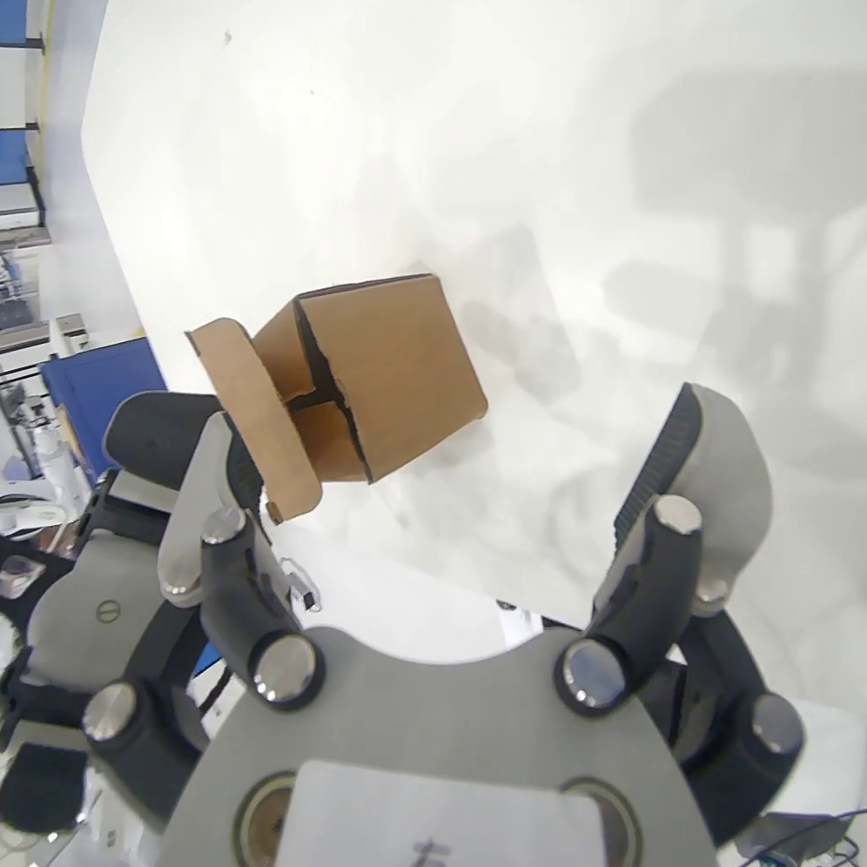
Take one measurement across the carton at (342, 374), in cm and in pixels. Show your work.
Real span ≈ 7.8 cm
Endpoints: (306, 293), (388, 474)
Span in the image = √((388 - 306)² + (474 - 293)²) = 199 px
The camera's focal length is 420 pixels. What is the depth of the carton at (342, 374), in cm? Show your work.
Depth = focal length × real span / span in the image = 420 × 7.8 / 199 = 16.5 cm
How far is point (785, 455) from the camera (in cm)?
14.2
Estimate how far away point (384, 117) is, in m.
0.208
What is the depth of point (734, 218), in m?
0.131
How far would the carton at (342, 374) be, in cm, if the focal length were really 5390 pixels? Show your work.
Depth = focal length × real span / span in the image = 5390 × 7.8 / 199 = 211.3 cm
